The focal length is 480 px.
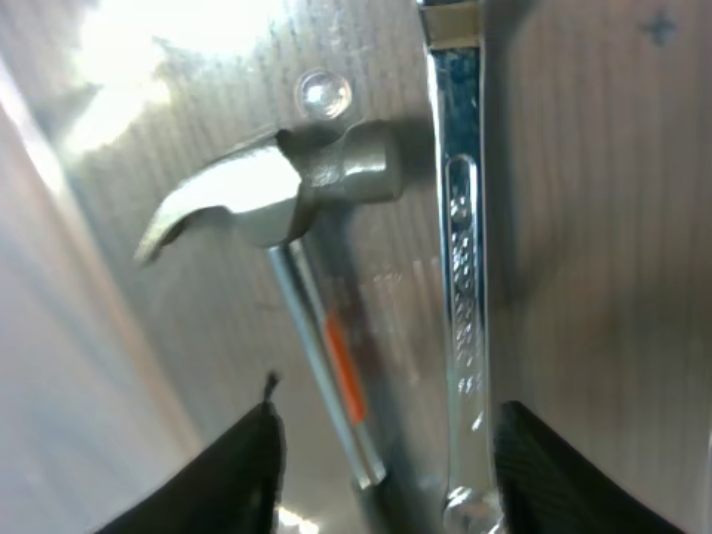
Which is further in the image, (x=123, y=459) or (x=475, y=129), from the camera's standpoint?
(x=123, y=459)

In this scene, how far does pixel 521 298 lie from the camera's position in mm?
117

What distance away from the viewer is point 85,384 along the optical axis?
0.171 meters

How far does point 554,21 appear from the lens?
0.089 metres

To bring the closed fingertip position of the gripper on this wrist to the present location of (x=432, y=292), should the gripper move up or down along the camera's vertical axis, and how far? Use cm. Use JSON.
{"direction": "up", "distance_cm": 2.8}

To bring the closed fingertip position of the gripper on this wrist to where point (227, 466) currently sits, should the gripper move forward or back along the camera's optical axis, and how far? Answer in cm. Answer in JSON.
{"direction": "back", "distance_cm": 2.4}

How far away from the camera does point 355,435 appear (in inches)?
5.56

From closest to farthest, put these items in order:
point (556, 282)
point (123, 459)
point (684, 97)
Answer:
point (684, 97), point (556, 282), point (123, 459)

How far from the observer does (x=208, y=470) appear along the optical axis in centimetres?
6.9

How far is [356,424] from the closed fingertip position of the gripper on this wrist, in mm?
47

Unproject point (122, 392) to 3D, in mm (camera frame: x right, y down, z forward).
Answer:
(-79, 43, 168)

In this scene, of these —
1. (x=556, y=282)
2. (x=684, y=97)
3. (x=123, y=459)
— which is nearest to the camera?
(x=684, y=97)

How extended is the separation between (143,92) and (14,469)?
7.06 inches

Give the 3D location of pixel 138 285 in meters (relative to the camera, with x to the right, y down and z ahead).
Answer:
(-0.063, 0.005, 0.144)

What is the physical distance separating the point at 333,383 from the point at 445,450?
0.146 ft

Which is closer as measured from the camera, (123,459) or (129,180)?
(129,180)

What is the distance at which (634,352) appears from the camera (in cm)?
11.7

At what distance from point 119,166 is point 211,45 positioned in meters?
0.042

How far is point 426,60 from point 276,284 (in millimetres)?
69

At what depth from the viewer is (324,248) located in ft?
0.407

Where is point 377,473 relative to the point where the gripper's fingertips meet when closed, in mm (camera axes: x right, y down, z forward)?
(1, 30, 55)

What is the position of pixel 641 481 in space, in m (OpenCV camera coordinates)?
(0.084, 0.063, 0.136)

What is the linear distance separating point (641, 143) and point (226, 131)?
9.2 centimetres

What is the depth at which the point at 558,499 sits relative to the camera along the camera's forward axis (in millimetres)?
64

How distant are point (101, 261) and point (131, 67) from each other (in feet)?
0.189

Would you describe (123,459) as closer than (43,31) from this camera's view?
No

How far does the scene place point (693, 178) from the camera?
9.5cm
